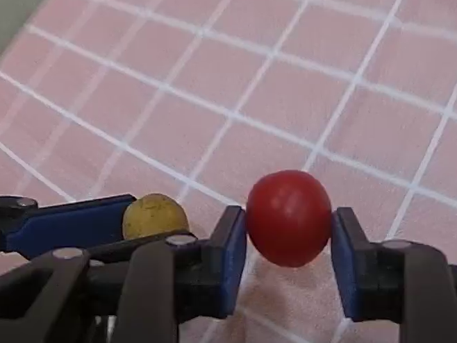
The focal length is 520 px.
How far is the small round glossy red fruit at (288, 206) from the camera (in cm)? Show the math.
True span ~ 2.7 cm
Edge pixels: (288, 170), (288, 267)
Span in pixels = 267 - 170 = 97 px
Distance = focal length * true span / span in pixels = 520 * 2.7 / 97 = 14.5 cm
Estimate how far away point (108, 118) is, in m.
0.27
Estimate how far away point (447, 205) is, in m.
0.20
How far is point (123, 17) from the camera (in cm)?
31.1
